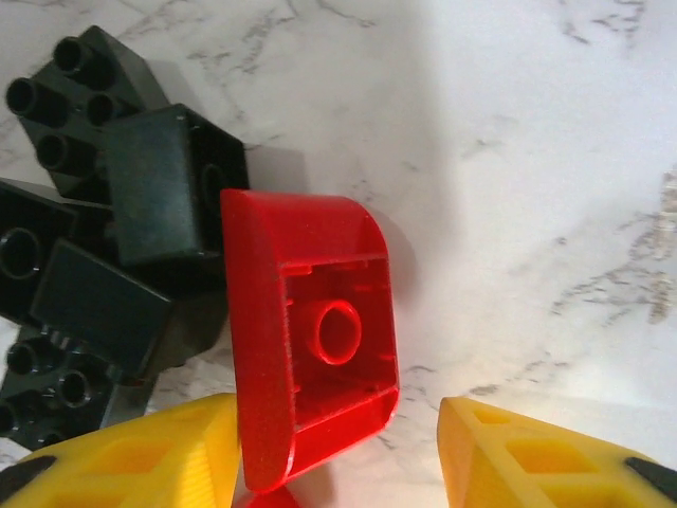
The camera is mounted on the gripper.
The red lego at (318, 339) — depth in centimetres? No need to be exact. In camera coordinates, the red lego at (318, 339) has a depth of 8 cm.
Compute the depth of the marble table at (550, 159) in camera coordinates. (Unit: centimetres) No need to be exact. From the viewpoint of this photo, the marble table at (550, 159) is 10 cm away.
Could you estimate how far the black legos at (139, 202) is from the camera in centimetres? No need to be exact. The black legos at (139, 202) sits 9 cm from the camera.
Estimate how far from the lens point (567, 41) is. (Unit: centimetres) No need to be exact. Point (567, 41) sits 10 cm from the camera.
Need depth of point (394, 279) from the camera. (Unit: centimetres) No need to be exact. Point (394, 279) appears at a camera distance of 11 cm.
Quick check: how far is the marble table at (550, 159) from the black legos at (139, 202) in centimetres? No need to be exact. A string stretched from the marble table at (550, 159) to the black legos at (139, 202) would measure 9 cm.
